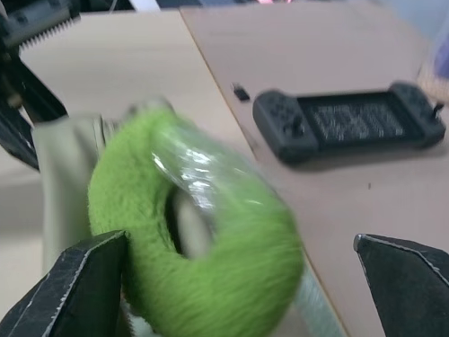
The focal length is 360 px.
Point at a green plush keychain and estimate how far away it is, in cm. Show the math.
Position in the image: (215, 303)
Edges: (127, 298), (253, 172)
Size in pixels = √((253 − 127)² + (298 − 172)²) = 178 px
Real size ≈ 4.9 cm
Distance = focal length × real size / size in pixels = 360 × 4.9 / 178 = 9.9 cm
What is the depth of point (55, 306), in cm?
6.2
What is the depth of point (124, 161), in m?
0.113
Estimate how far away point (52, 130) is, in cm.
13.8
